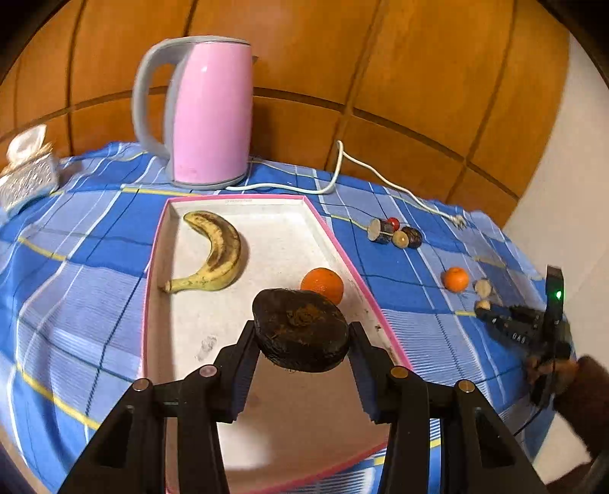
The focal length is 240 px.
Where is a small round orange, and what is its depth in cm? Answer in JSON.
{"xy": [322, 284], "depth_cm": 19.8}
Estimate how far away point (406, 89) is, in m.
0.38
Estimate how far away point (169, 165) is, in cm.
29.4
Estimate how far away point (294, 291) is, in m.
0.12
